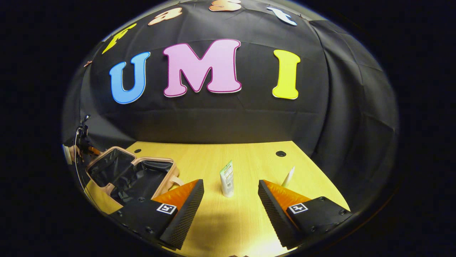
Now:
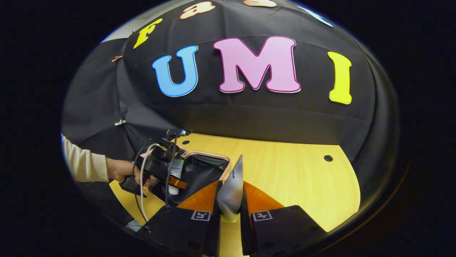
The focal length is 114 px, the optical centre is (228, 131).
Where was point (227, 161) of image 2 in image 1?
[171, 163]
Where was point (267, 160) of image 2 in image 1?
[215, 162]
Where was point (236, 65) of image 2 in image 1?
[180, 70]
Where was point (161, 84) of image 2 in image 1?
[114, 91]
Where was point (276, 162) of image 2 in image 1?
[224, 163]
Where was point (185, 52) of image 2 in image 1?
[138, 58]
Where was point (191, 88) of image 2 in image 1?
[139, 94]
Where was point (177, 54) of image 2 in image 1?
[131, 60]
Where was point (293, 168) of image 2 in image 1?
[243, 167]
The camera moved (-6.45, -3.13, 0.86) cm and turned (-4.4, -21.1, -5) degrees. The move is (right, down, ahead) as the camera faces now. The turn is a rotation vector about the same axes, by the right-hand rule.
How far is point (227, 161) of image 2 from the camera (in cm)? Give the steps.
Same point in image 1: (171, 163)
Lens distortion: too large to triangulate
Depth ≈ 43.8 cm
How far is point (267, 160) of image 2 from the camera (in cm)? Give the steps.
Same point in image 1: (215, 162)
Lens distortion: too large to triangulate
Depth ≈ 49.5 cm
